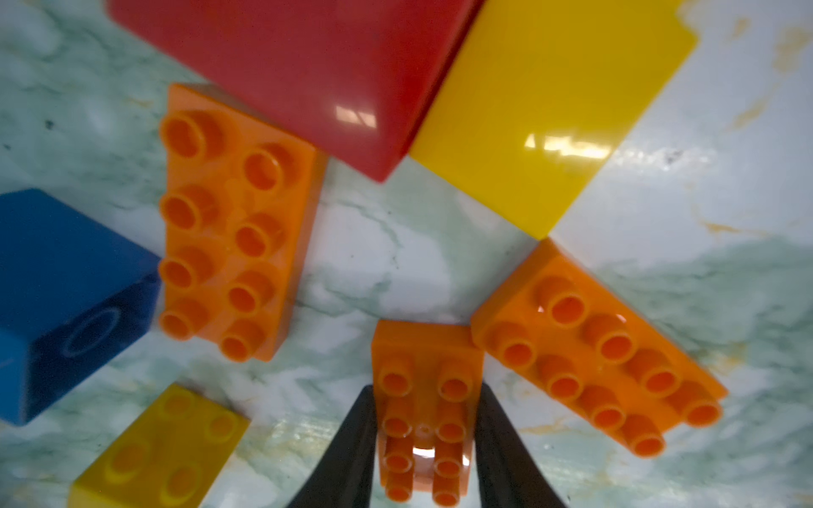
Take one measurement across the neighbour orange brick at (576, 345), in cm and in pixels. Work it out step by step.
Actual size ≈ 6.1 cm
Opposite edges: (504, 284), (673, 427)
Size in pixels = √((673 − 504)² + (427 − 284)²) = 221 px
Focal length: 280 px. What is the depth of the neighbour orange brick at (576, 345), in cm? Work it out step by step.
Depth = focal length × actual size / size in pixels = 280 × 6.1 / 221 = 7.7 cm
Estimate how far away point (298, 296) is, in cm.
8.6
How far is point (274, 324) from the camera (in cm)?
7.7
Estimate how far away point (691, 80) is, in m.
0.06
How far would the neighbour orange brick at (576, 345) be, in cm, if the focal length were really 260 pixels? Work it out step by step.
Depth = focal length × actual size / size in pixels = 260 × 6.1 / 221 = 7.2 cm
